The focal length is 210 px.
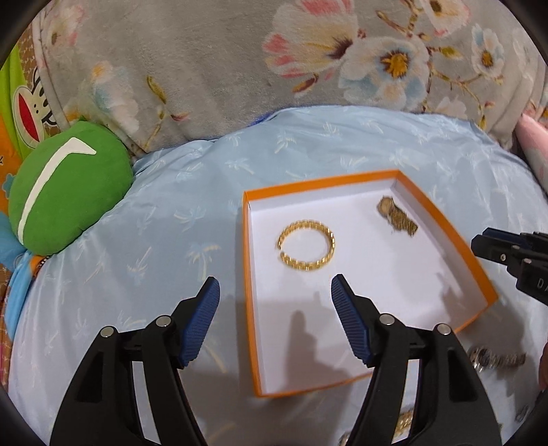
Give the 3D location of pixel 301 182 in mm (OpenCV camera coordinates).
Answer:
(32, -47, 240)

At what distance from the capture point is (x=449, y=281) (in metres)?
0.15

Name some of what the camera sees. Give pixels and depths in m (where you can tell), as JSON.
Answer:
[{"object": "floral blanket", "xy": [308, 61], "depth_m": 0.300}, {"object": "green plush", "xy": [65, 187]}, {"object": "gold chain bangle", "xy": [306, 244]}, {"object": "orange-rimmed white box", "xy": [441, 219], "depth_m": 0.173}, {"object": "silver watch", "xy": [496, 359]}, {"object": "gold watch", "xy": [397, 215], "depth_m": 0.216}]

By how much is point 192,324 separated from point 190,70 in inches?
15.87

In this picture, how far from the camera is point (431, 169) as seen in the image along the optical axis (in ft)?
0.88

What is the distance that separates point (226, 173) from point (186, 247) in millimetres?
133

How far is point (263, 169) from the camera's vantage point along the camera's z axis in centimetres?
31.0

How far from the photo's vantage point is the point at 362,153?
30.4 cm

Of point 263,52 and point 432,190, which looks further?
point 263,52

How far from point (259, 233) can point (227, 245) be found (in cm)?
3.7

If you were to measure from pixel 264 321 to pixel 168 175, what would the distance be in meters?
0.28

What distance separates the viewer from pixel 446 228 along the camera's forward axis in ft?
0.55

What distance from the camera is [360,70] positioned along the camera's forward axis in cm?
30.6

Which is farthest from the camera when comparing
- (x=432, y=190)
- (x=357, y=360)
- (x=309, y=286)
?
(x=432, y=190)

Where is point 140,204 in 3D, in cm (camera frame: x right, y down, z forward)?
(-22.0, -3.0, 29.8)

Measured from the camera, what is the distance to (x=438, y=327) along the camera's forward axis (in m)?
0.06

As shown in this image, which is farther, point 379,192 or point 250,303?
point 379,192

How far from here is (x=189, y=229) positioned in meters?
0.25
